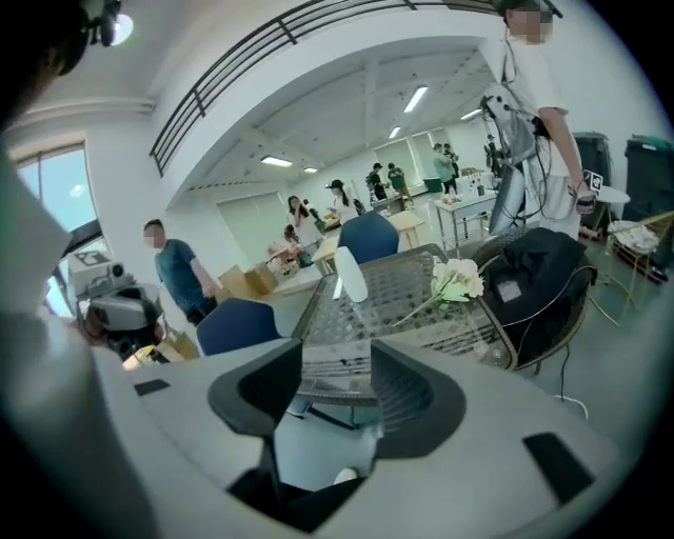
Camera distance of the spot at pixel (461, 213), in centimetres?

About 143.7 centimetres.

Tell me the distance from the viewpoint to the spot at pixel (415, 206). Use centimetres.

About 463.8 centimetres.

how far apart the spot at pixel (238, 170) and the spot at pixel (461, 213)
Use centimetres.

About 434.1 centimetres.

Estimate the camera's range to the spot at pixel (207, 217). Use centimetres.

About 289.4 centimetres.

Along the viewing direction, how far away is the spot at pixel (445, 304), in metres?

About 0.405 metres.

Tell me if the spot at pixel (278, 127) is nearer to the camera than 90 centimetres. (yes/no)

No.

